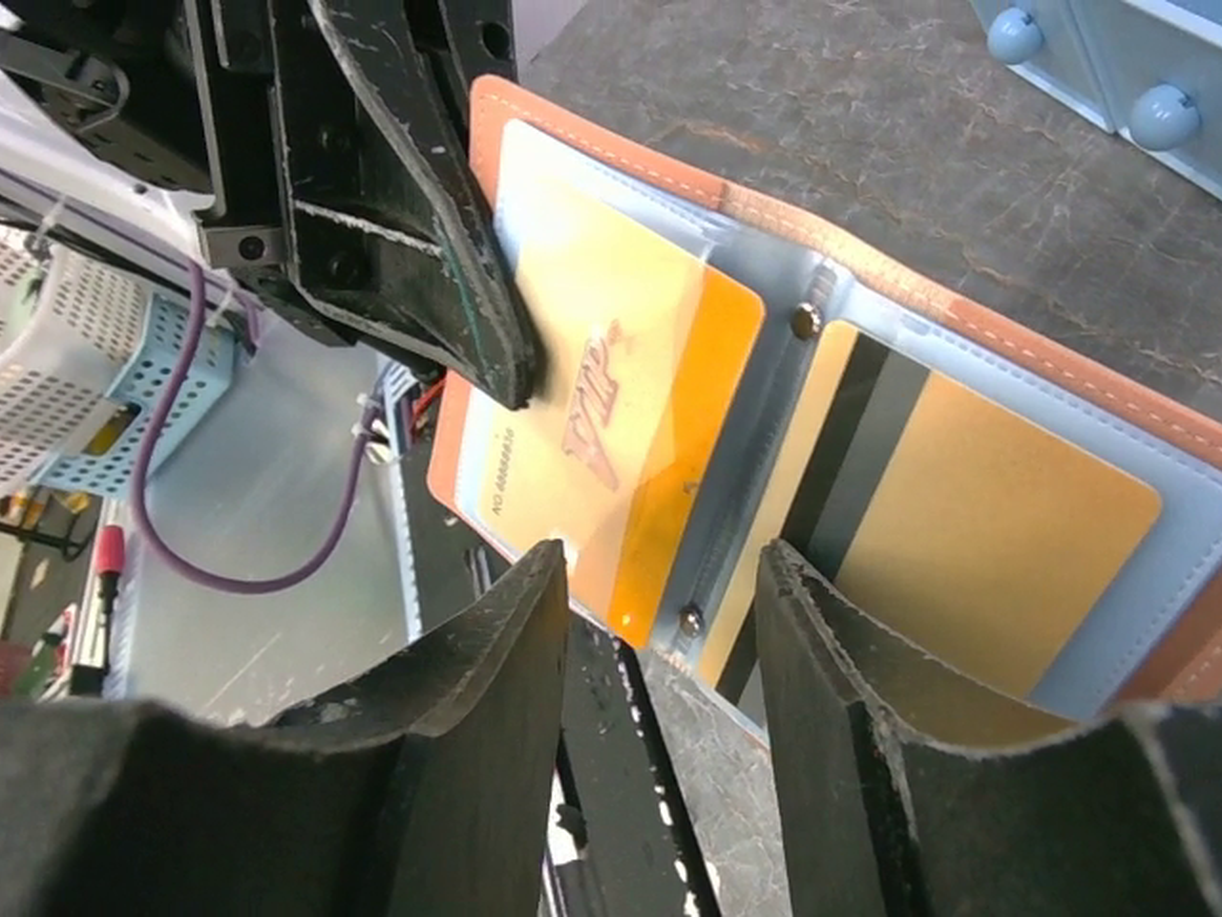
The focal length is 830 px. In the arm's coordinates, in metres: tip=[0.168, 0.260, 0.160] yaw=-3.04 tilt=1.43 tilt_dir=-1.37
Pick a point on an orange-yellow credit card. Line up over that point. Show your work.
Orange-yellow credit card: at (577, 469)
Going straight down, the gripper lands at: (687, 566)
Gap right in the picture ≈ -0.018 m
Gap up in the picture ≈ 0.021 m
Picture right, in the arm's axes = (cos(yaw), sin(yaw)) = (cos(-3.04), sin(-3.04)) = (-0.995, -0.101)
Picture up, in the arm's axes = (-sin(yaw), cos(yaw)) = (0.101, -0.995)
Move = gap right × picture right + gap up × picture up = -0.018 × (-0.995, -0.101) + 0.021 × (0.101, -0.995) = (0.020, -0.019) m
Target = tip + move = (0.168, 0.260) + (0.020, -0.019) = (0.188, 0.241) m
Length of the move = √(0.020² + (-0.019)²) = 0.028 m
Lined up before moving (within 0.02 m)? 0.028 ≥ 0.02, so no
